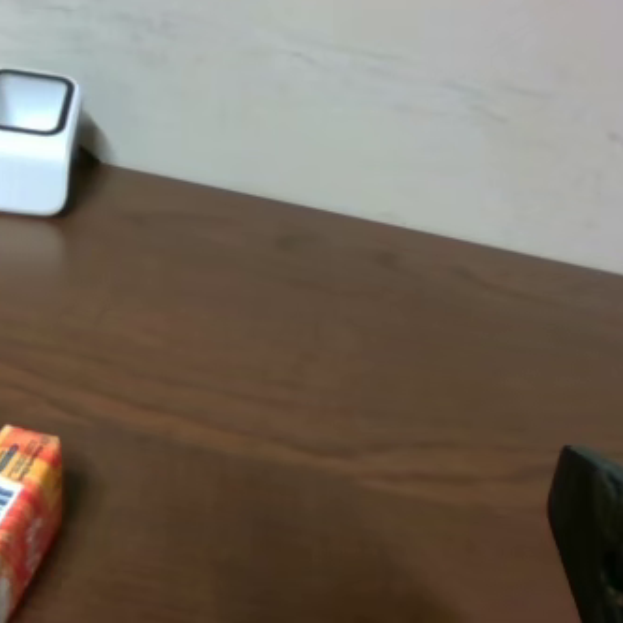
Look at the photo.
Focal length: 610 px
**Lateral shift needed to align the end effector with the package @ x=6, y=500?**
8.2 centimeters left

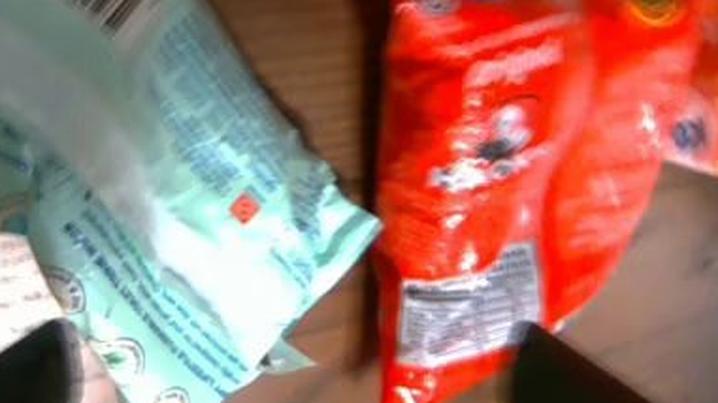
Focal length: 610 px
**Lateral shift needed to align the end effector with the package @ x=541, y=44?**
5.7 centimeters right

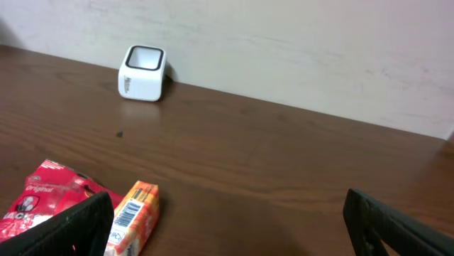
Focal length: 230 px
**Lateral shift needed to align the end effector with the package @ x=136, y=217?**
8.1 centimeters left

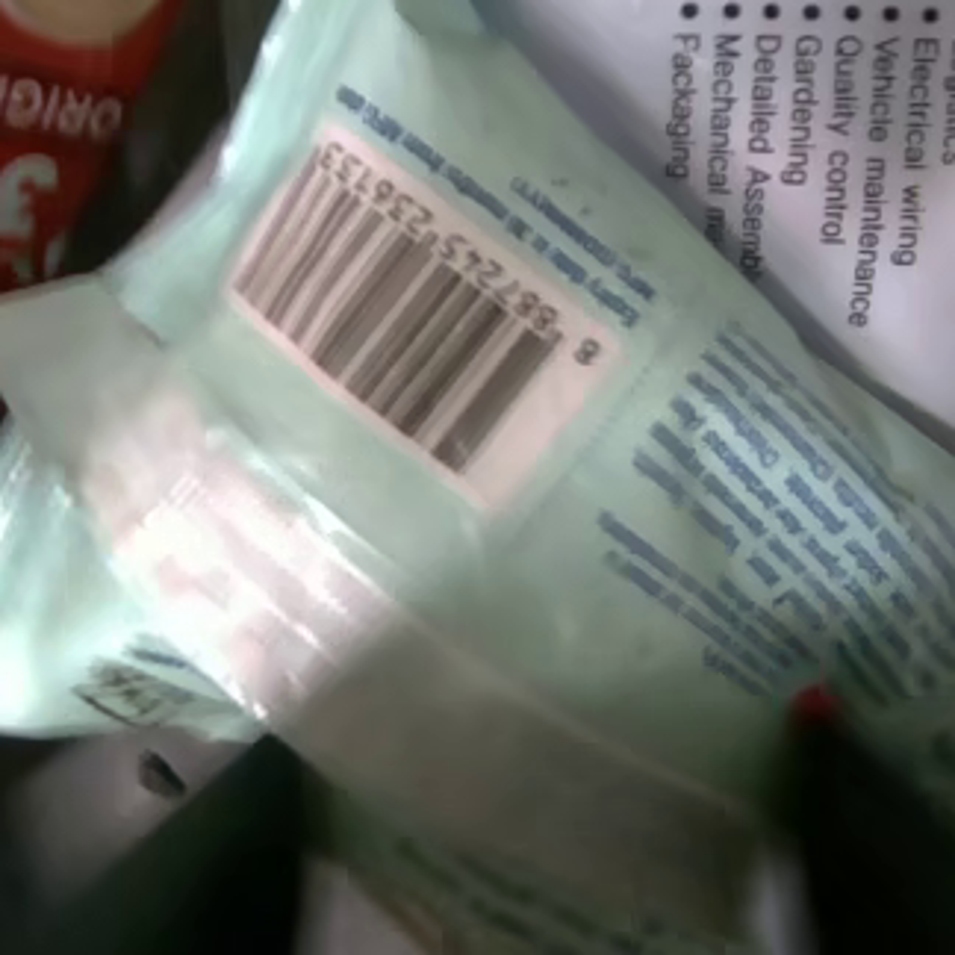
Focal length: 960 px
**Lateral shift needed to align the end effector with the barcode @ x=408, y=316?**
1.0 centimeters left

